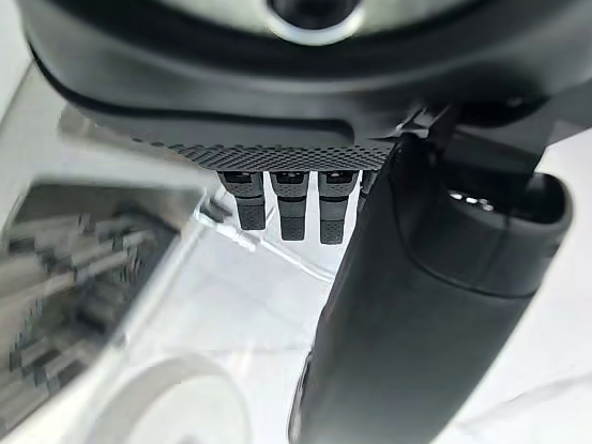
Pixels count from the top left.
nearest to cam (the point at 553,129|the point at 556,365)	The point at 553,129.
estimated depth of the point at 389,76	5.1 centimetres.
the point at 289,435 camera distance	10.4 centimetres.
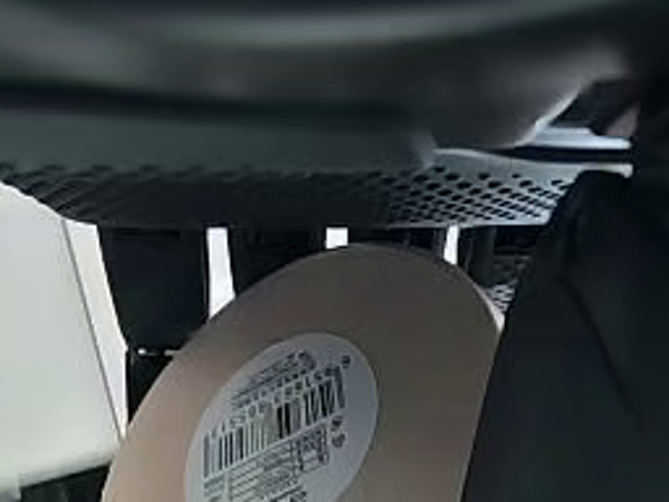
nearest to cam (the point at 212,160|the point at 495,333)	The point at 212,160.
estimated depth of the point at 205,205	9.9 centimetres.
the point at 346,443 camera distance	10.4 centimetres.
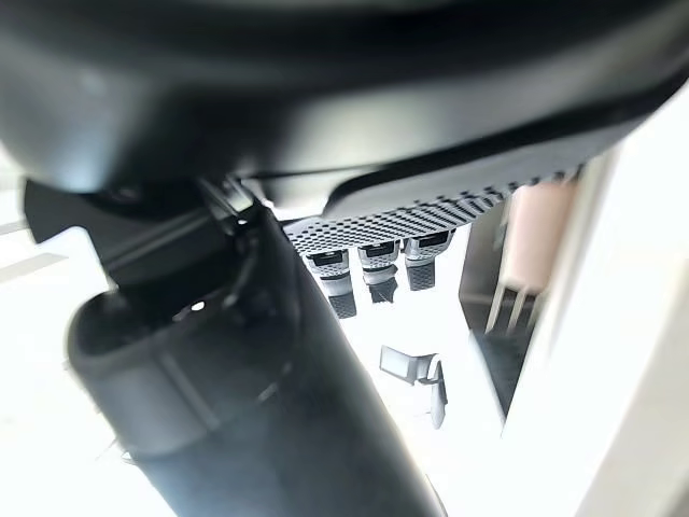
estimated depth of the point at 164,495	6.6 centimetres.
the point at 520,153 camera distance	6.7 centimetres.
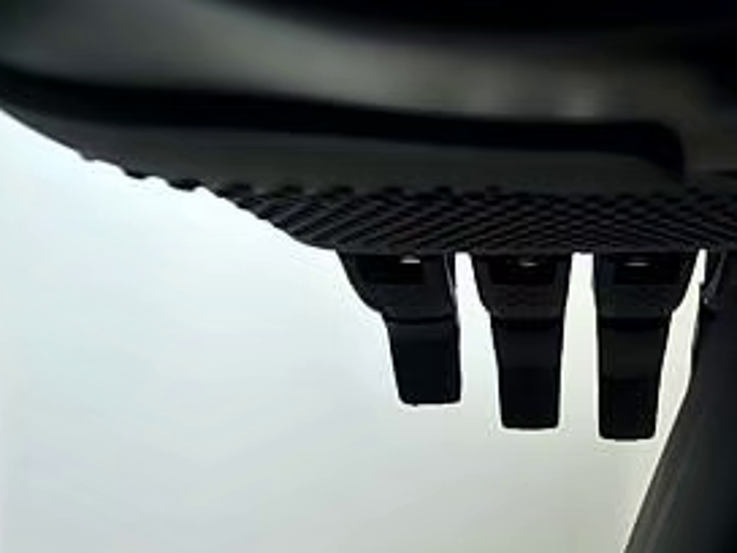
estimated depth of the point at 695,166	6.2 centimetres.
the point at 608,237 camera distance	9.1 centimetres.
